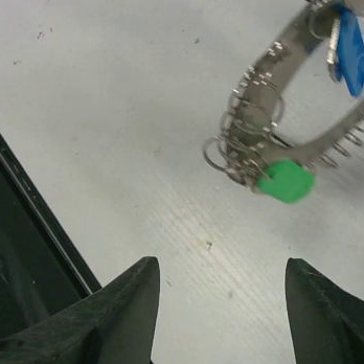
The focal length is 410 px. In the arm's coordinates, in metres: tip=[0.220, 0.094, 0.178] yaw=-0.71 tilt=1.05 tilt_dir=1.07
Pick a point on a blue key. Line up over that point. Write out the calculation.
Blue key: at (350, 49)
Where the gripper would land: (306, 272)
Gap right in the image ≈ 0.048 m
Gap up in the image ≈ 0.084 m
Image right, in the arm's axes = (cos(yaw), sin(yaw)) = (cos(-0.71), sin(-0.71)) = (0.758, -0.652)
Image up, in the arm's axes = (-sin(yaw), cos(yaw)) = (0.652, 0.758)
Move = gap right · image right + gap up · image up = 0.048 · (0.758, -0.652) + 0.084 · (0.652, 0.758) = (0.091, 0.032) m
New position = tip + move = (0.220, 0.094) + (0.091, 0.032) = (0.311, 0.126) m
Distance to move = √(0.091² + 0.032²) = 0.096 m
Lined up before the move (within 0.02 m)? 0.096 ≥ 0.02, so no
